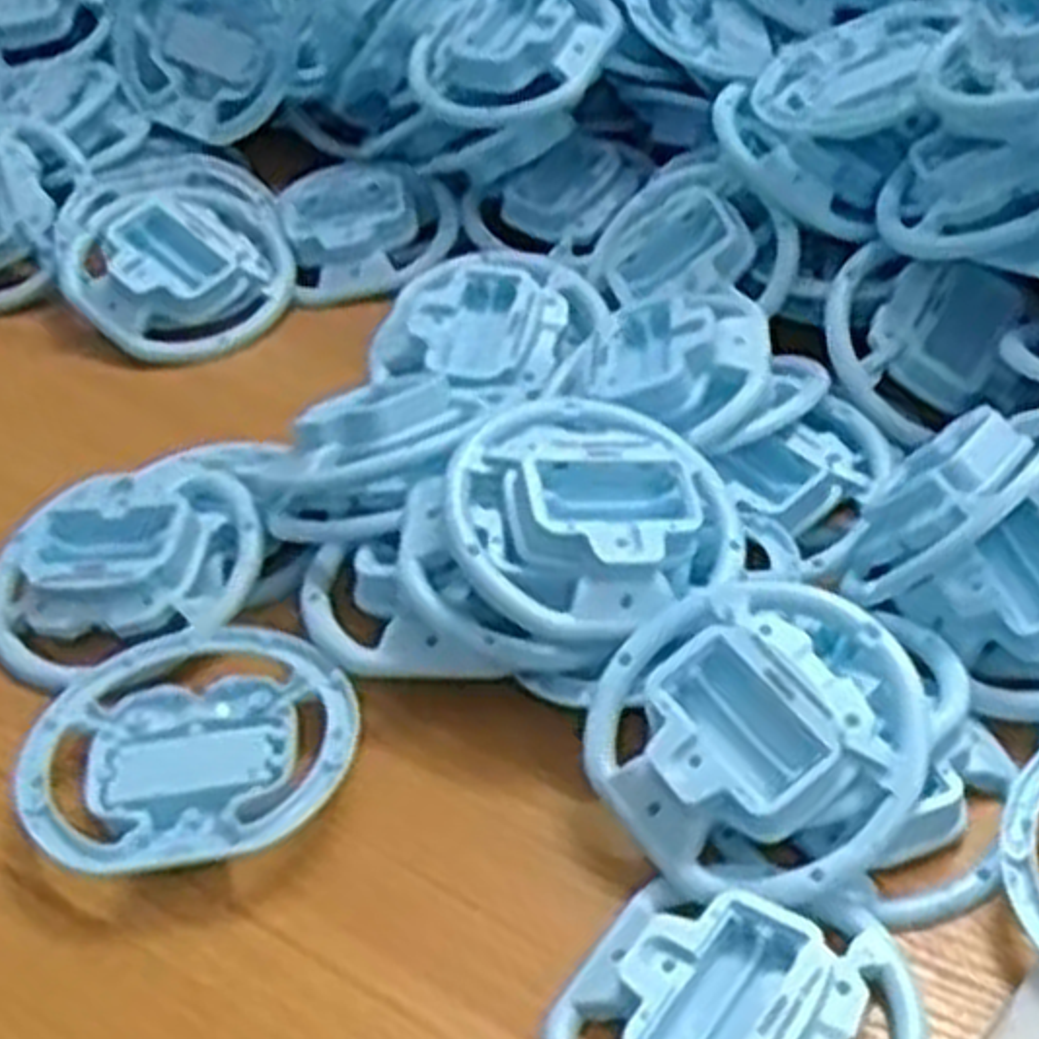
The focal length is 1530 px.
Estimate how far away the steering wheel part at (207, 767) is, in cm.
50.8
